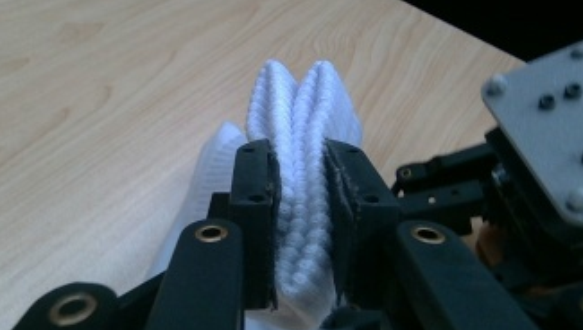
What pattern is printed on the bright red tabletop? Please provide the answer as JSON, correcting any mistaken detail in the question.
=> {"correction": "The tabletop is not bright red; it is light brown.", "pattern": "wood grain"}
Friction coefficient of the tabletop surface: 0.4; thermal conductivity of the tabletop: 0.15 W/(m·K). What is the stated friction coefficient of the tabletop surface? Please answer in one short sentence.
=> The stated friction coefficient of the tabletop surface is 0.4.
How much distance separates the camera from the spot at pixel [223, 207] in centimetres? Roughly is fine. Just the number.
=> 9
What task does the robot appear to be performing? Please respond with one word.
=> Grasping
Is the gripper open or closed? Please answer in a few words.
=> Closed around an item
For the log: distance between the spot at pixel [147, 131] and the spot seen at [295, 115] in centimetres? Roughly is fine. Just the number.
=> 15
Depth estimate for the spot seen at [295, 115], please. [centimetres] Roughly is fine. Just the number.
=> 13
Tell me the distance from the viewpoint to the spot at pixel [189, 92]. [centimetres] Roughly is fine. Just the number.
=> 27
